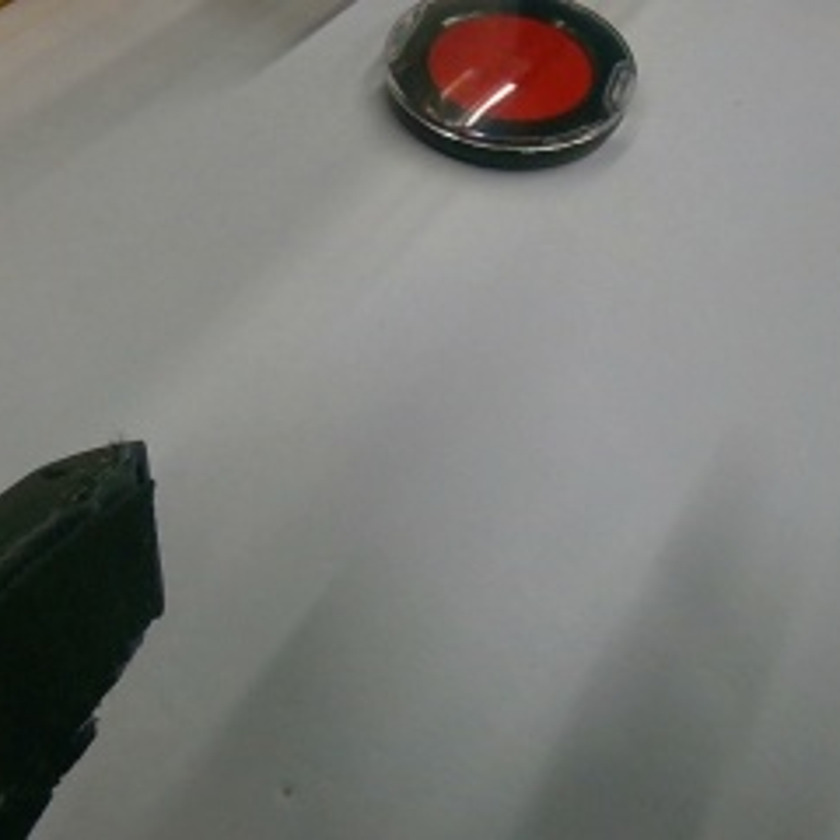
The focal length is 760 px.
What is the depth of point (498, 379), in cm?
14.9
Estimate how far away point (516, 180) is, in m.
0.179
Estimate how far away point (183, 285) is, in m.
0.158
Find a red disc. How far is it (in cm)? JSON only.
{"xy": [505, 61], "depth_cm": 18.9}
